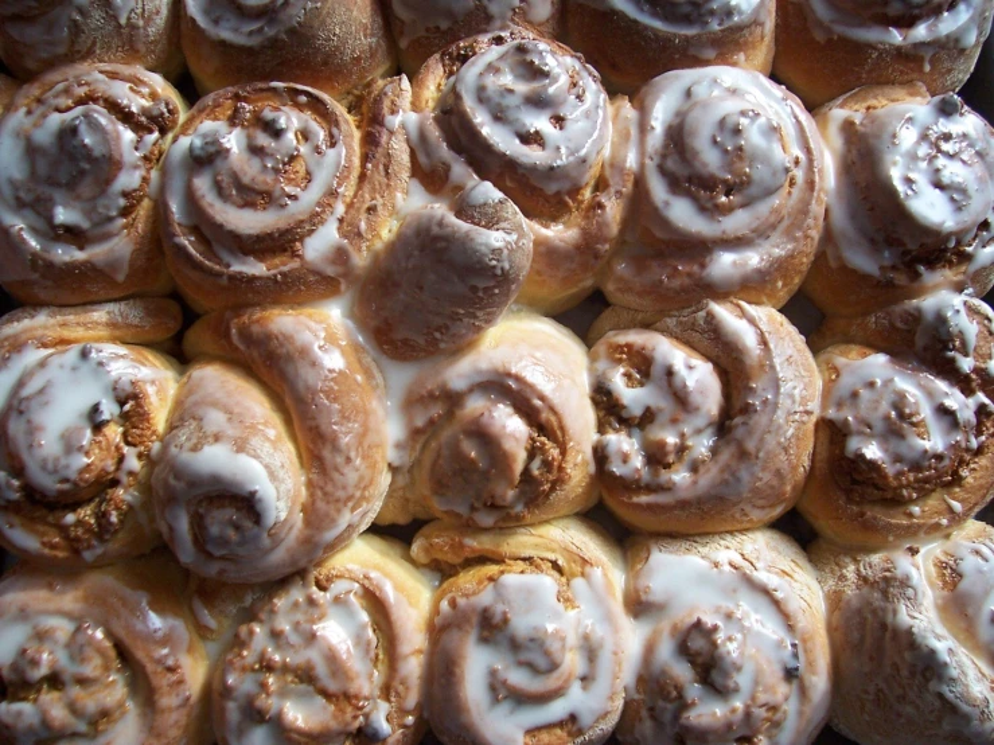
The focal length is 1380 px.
Q: I need the width of the pastry at (271,445). No need to be exact.
A: 3 inches
Q: Grasp planning: width of the knotted pastry at (529,149)? No need to be exact.
A: 3 inches
Q: How far away does the pastry at (271,445) sit from the point where this was shot? No need to be exact.
A: 17 inches
